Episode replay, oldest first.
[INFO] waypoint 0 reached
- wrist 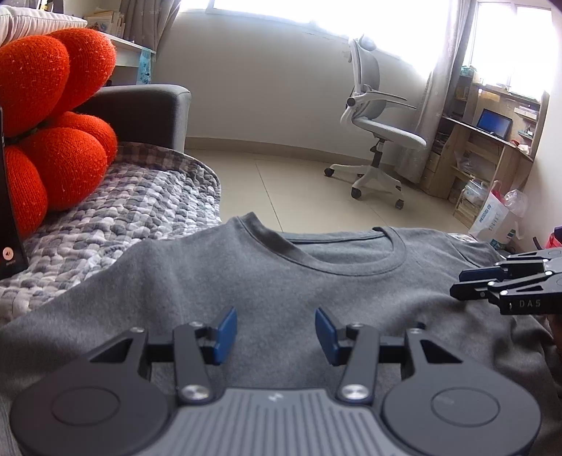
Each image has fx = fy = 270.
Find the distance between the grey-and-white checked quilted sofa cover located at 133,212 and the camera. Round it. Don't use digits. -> Twenty-nine centimetres
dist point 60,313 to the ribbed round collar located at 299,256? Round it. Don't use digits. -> Nineteen centimetres
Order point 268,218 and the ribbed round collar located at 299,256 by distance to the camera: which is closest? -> The ribbed round collar located at 299,256
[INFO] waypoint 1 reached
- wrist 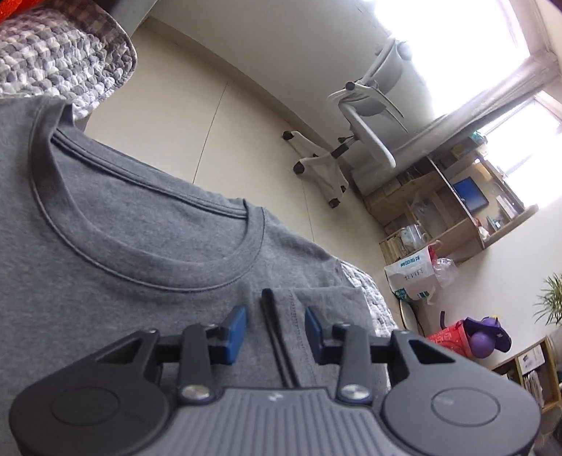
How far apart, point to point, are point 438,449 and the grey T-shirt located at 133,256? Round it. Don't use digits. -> Fourteen centimetres
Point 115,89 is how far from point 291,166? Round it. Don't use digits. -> One hundred twenty-five centimetres
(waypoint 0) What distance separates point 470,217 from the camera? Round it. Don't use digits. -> One hundred sixty-four centimetres
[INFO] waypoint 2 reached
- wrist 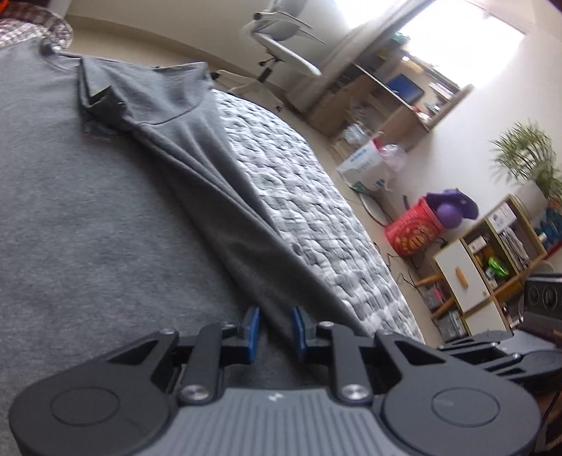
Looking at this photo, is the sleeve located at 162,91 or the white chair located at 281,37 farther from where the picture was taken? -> The white chair
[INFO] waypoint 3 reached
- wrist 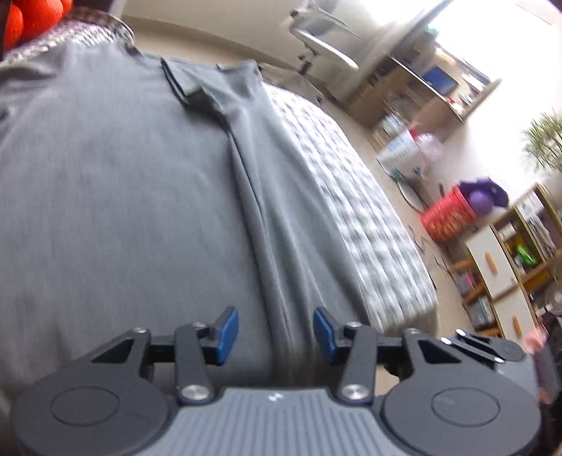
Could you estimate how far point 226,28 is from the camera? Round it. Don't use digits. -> One hundred seventy centimetres
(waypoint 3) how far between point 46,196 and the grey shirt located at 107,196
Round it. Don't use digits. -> Five centimetres
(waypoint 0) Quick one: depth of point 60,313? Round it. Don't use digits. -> Twelve centimetres
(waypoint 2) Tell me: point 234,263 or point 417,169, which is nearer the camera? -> Point 234,263
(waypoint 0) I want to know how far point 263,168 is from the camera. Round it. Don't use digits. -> One hundred seventy-three centimetres
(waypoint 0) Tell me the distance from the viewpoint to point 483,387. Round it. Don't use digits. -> Five centimetres
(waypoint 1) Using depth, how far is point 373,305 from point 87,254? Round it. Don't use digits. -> Thirty-one centimetres
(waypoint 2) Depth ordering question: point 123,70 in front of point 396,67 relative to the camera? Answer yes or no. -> Yes
